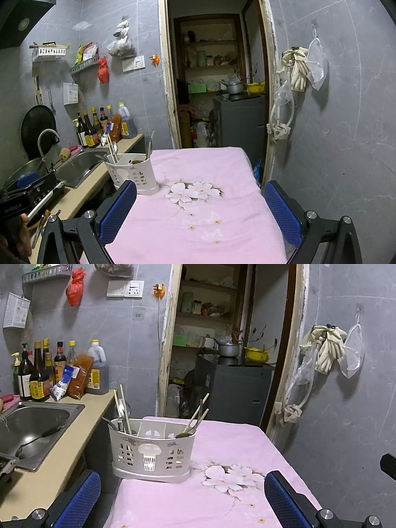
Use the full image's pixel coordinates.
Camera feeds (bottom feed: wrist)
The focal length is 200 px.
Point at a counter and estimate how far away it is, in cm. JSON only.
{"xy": [56, 467], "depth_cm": 40.6}
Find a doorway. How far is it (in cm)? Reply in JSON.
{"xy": [231, 335], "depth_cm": 209.7}
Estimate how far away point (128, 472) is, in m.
0.431
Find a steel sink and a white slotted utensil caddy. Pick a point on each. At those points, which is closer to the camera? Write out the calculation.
Steel sink: pixel (24, 429), depth: about 66.0 cm
White slotted utensil caddy: pixel (152, 453), depth: about 40.4 cm
Depths: 40.4 < 66.0
Answer: white slotted utensil caddy
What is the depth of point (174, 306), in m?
0.850
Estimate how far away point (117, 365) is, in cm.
91.9
